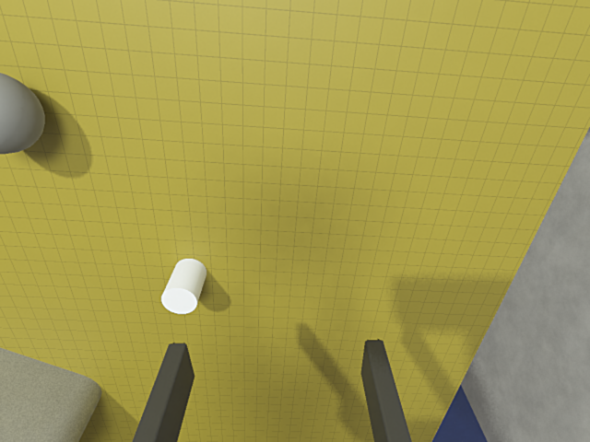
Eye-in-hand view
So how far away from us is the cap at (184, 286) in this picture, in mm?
190
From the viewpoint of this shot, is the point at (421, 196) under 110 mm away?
no
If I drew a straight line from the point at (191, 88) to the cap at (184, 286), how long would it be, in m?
0.103
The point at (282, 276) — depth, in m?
0.220
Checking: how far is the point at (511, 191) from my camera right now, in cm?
19.2
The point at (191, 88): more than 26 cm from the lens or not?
no
